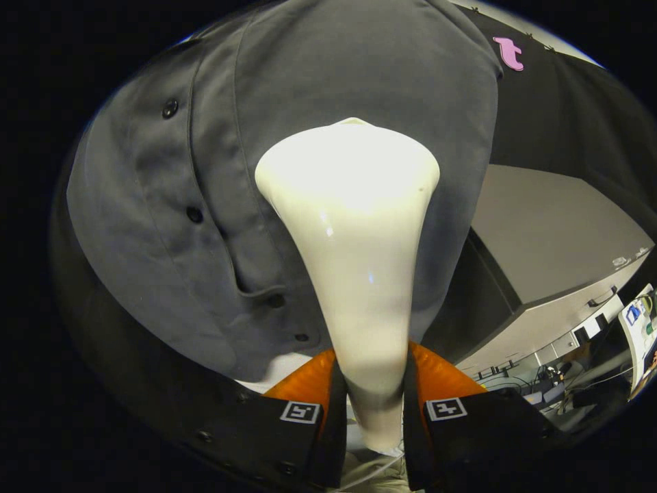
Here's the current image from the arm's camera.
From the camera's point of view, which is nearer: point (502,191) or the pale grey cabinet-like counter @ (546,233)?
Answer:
the pale grey cabinet-like counter @ (546,233)
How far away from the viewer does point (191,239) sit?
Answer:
approx. 16.9 centimeters
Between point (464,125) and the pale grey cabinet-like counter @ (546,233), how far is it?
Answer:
approx. 18.6 centimeters
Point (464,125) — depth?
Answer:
approx. 11.2 centimeters
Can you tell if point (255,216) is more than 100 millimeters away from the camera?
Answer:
yes
